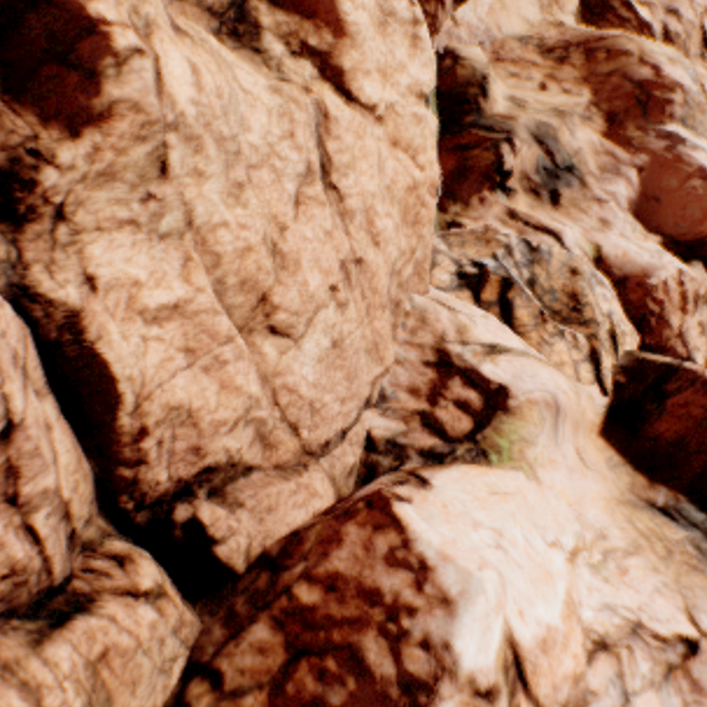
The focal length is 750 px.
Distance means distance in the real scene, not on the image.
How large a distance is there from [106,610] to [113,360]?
1.93 m

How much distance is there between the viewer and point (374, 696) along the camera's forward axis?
5785 mm

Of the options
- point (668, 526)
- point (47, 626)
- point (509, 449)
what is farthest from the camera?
point (668, 526)

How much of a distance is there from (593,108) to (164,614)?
1371 cm

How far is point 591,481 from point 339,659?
16.4 ft

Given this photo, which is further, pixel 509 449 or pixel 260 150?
pixel 509 449

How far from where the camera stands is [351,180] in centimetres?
862

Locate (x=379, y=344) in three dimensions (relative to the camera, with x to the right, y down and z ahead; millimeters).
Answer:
(365, -136, 9269)

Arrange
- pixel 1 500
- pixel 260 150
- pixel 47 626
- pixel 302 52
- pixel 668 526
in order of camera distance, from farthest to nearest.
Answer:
pixel 668 526
pixel 302 52
pixel 260 150
pixel 47 626
pixel 1 500

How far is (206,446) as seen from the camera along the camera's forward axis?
6.92 meters

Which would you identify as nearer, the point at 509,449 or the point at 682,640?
the point at 682,640

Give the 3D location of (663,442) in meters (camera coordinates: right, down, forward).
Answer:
(4.75, 1.34, 10.92)

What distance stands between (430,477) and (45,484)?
3.95m

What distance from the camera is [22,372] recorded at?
17.8 feet

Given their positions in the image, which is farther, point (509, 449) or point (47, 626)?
point (509, 449)

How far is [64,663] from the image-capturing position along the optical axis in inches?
227

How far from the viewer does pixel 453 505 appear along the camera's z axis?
755 centimetres

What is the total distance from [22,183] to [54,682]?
3524mm

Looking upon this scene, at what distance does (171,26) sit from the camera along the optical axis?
6595 millimetres

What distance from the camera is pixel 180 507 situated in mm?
6990

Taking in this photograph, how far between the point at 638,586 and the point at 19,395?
652 cm

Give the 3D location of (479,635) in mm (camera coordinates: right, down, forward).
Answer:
(1033, 2230, 5968)

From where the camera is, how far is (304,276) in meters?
7.93
